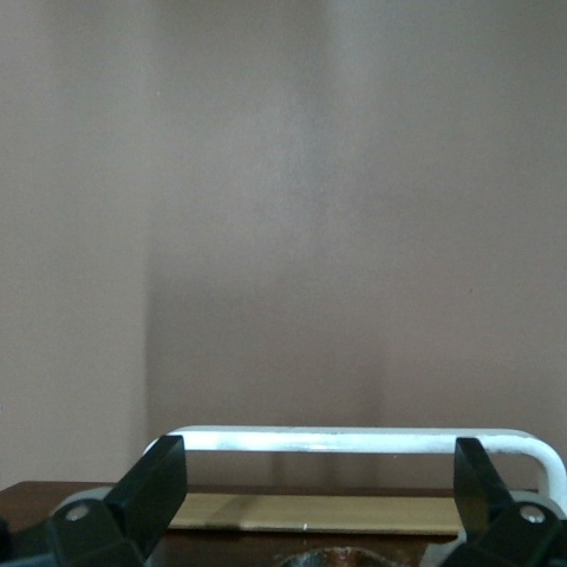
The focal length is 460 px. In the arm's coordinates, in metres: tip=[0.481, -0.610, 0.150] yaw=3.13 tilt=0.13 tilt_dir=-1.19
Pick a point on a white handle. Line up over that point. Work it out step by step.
White handle: pixel (357, 442)
Where the gripper would land: (322, 454)
Gap right in the picture ≈ 0.013 m
Gap up in the picture ≈ 0.005 m
Picture right, in the arm's axes = (cos(yaw), sin(yaw)) = (cos(3.13), sin(3.13)) = (-1.000, 0.012)
Picture up, in the arm's axes = (-sin(yaw), cos(yaw)) = (-0.012, -1.000)
Move = gap right * picture right + gap up * picture up = 0.013 * (-1.000, 0.012) + 0.005 * (-0.012, -1.000) = (-0.013, -0.005) m
Target = tip + move = (0.481, -0.610) + (-0.013, -0.005) = (0.468, -0.615) m
Distance to move = sqrt((-0.013)^2 + (-0.005)^2) = 0.014 m
Lined up before moving (within 0.02 m)? 0.014 < 0.02, so yes
